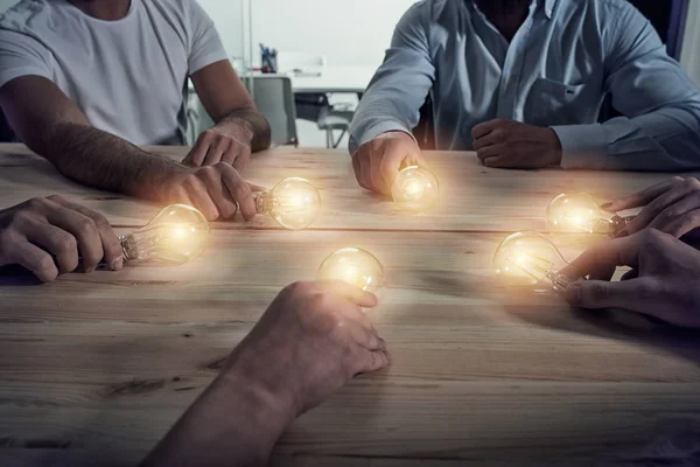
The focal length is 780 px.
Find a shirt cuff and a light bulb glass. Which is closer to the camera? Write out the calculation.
Shirt cuff: at (377, 132), depth ~ 110.0 cm
Light bulb glass: at (168, 237), depth ~ 78.6 cm
Depths: 78.6 < 110.0
Closer to the camera: light bulb glass
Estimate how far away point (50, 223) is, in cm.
73.5
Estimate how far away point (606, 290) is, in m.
0.662
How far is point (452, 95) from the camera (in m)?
1.399
